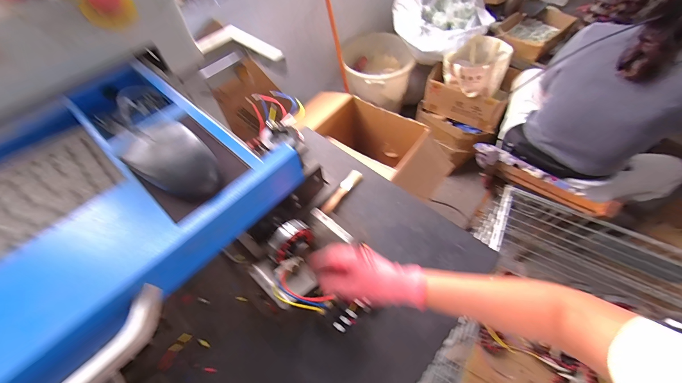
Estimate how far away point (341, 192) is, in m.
0.683
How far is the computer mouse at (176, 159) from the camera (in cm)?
26.3
